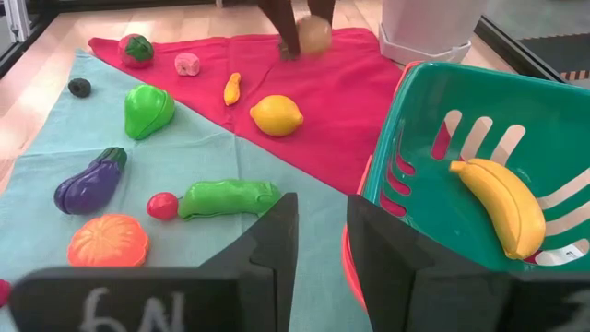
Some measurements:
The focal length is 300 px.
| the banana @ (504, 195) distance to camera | 0.243m |
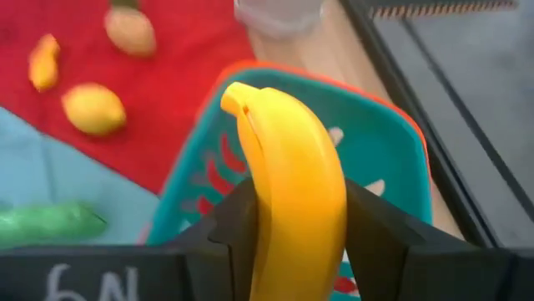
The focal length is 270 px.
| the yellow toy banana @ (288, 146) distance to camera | 0.091m |
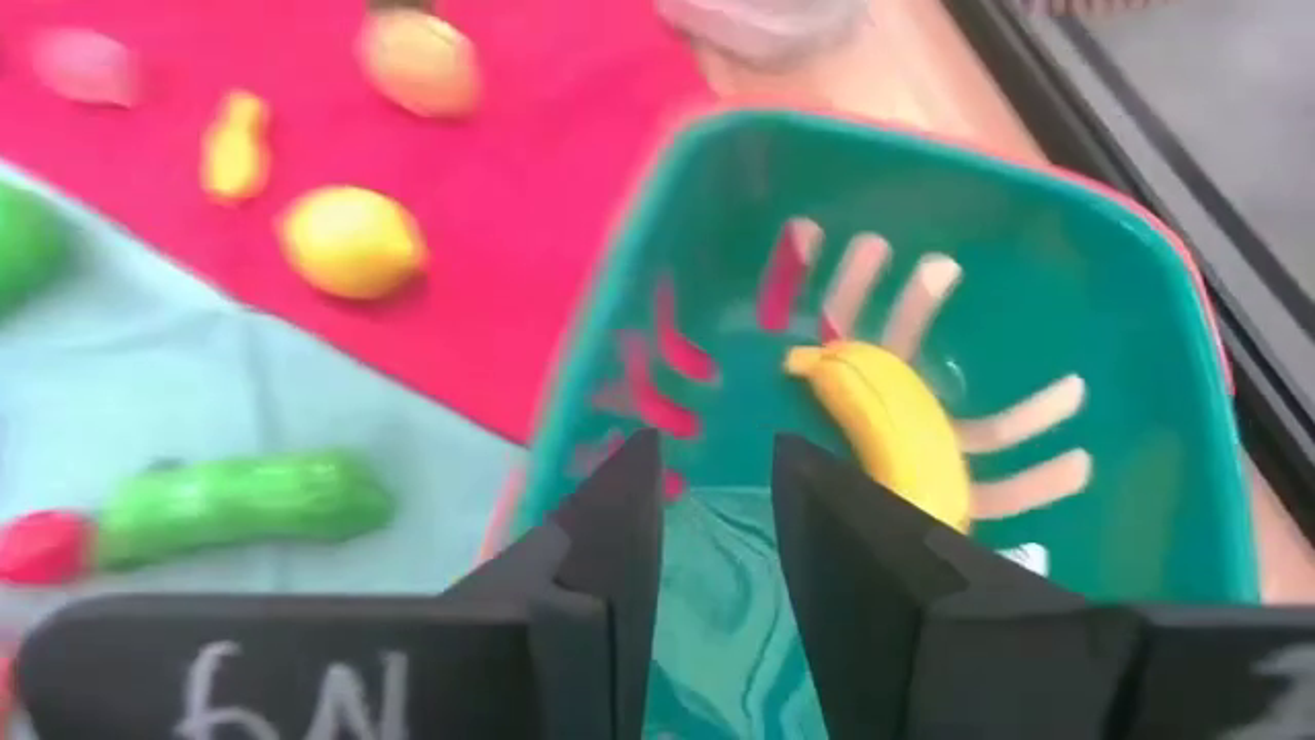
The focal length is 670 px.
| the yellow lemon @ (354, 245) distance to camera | 0.252m |
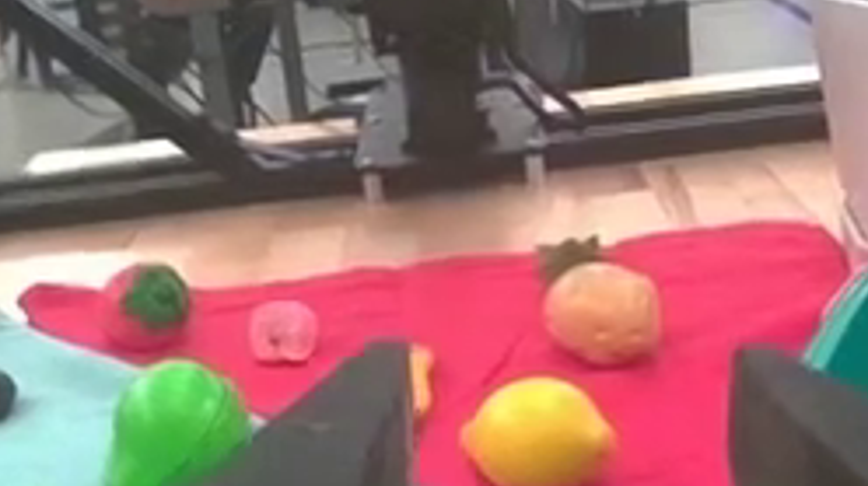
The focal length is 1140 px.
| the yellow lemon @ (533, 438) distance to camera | 0.404m |
